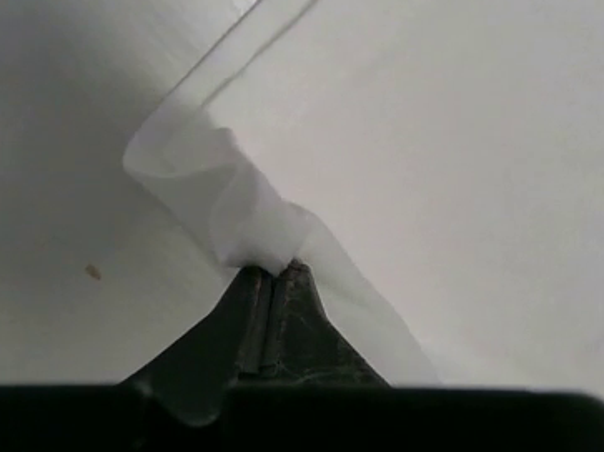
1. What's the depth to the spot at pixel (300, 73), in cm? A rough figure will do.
It's 20 centimeters away.
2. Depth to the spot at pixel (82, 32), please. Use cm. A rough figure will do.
Looks like 19 centimeters.
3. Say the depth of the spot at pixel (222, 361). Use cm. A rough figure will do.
Somewhere near 9 centimeters.
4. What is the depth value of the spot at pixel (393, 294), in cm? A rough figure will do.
Depth: 24 centimeters.
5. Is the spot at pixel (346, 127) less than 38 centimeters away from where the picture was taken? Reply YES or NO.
YES.
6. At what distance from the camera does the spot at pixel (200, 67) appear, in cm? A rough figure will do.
Somewhere near 19 centimeters.
